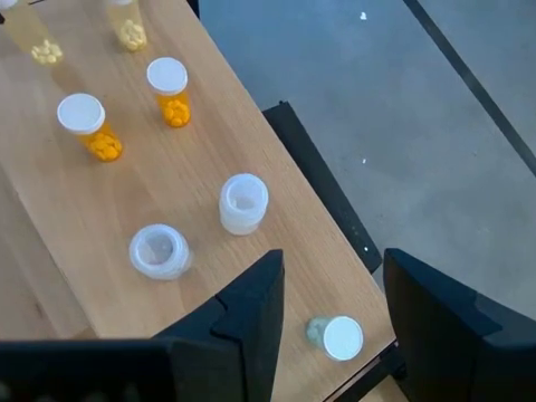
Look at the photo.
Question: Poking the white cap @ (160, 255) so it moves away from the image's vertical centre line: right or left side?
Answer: right

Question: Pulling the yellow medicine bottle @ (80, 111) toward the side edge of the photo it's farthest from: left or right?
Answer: right

